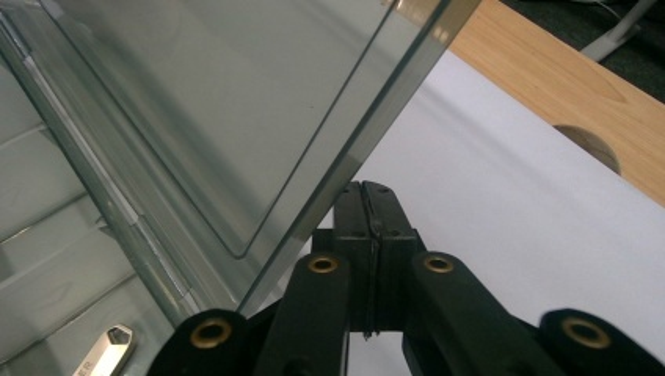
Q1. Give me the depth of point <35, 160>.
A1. 161 mm

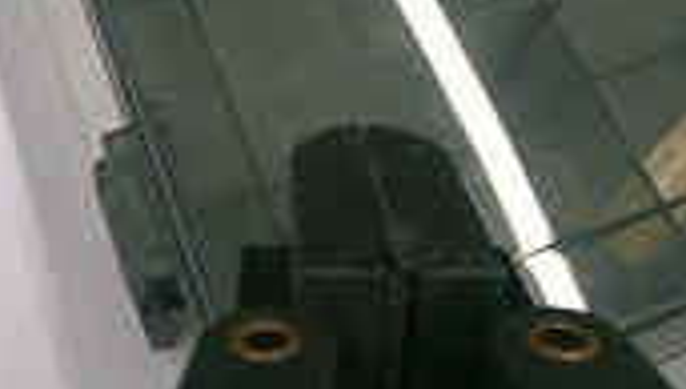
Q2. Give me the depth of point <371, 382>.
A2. 81 mm

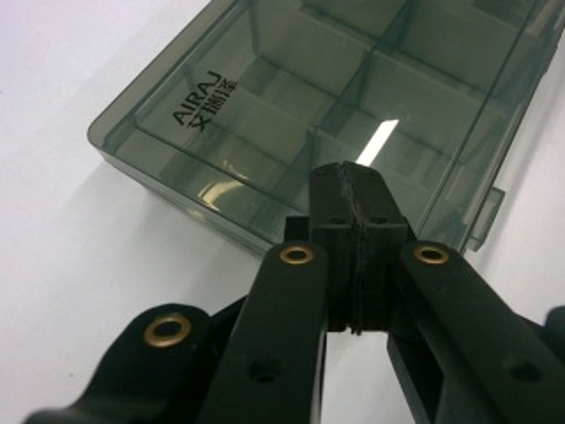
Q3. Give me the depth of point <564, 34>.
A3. 220 mm

